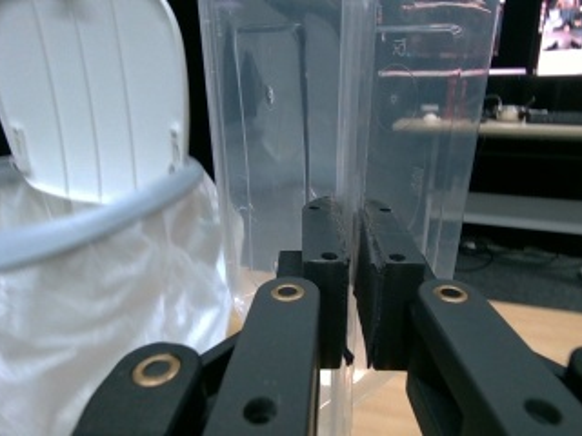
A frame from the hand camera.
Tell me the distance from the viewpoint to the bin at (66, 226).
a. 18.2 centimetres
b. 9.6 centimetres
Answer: a
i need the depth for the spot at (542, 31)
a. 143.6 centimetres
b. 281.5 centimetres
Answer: a
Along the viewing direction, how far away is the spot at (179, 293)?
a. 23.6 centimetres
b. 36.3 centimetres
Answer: a
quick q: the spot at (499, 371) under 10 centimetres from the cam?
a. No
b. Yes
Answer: b
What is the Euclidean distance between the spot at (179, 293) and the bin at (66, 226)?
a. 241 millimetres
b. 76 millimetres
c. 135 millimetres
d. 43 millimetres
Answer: b
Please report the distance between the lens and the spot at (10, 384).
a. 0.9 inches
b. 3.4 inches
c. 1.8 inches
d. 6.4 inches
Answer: d
